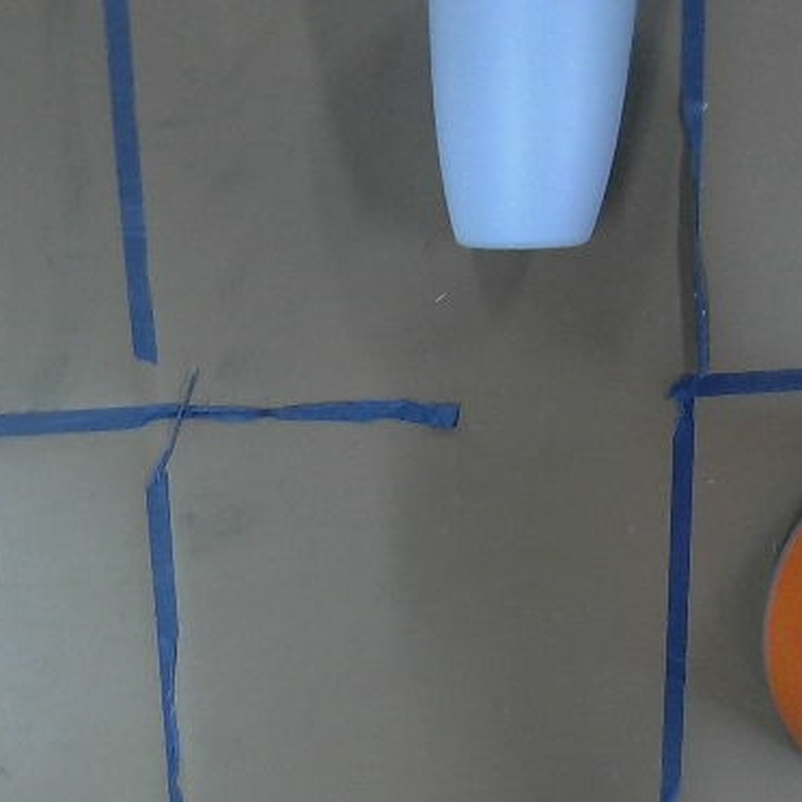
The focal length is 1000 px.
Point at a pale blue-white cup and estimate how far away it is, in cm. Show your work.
Location: (527, 70)
Opposite edges: (436, 123), (617, 123)
Span in pixels = 617 − 436 = 181 px
Actual span ≈ 6.7 cm
Depth = focal length × actual span / span in pixels = 1000 × 6.7 / 181 = 37.0 cm
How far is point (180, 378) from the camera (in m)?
0.438
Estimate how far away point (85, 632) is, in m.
0.461
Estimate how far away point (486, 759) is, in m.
0.486
